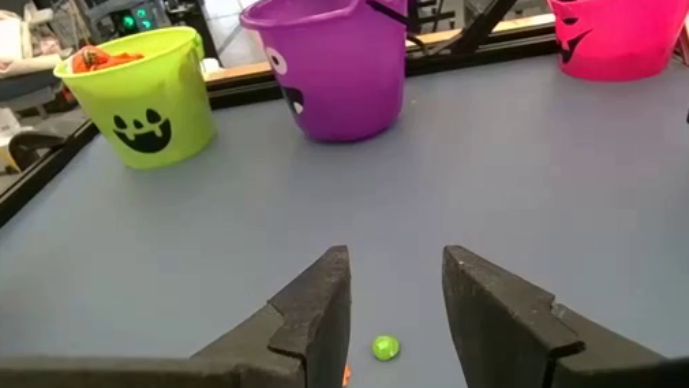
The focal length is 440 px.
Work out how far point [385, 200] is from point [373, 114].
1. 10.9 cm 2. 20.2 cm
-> 1. 10.9 cm
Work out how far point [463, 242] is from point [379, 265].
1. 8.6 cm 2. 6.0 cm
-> 2. 6.0 cm
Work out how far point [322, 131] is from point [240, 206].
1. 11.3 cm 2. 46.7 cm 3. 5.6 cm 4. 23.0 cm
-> 1. 11.3 cm
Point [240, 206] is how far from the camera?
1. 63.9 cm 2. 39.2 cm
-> 2. 39.2 cm
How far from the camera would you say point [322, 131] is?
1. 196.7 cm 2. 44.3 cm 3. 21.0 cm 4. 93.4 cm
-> 2. 44.3 cm
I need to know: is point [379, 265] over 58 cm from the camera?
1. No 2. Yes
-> 1. No
